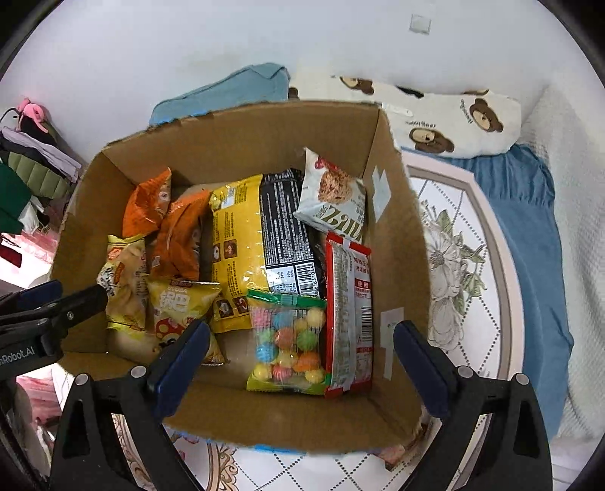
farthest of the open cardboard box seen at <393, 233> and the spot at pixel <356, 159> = the spot at pixel <356, 159>
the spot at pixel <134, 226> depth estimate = 244 millimeters
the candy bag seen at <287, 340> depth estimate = 198 millimeters
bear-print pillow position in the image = <446, 113>
